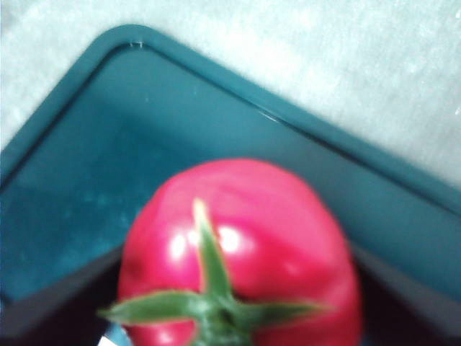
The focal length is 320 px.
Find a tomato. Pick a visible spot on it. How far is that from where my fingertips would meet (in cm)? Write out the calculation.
Where the fingertips would meet: pixel (238, 250), depth ≈ 12.3 cm
Tomato: pixel (284, 251), depth ≈ 7.5 cm
Forward = object depth − fingertip depth = 7.5 − 12.3 = -4.8 cm
Right of the fingertips ≈ 1.0 cm
Down from the fingertips ≈ -1.1 cm
Total distance = √(forward² + right² + down²) = √((-4.8)² + 1.0² + (-1.1)²) = 5.0 cm
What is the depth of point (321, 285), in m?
0.08
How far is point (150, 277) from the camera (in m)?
0.08
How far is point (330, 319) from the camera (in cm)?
7.9
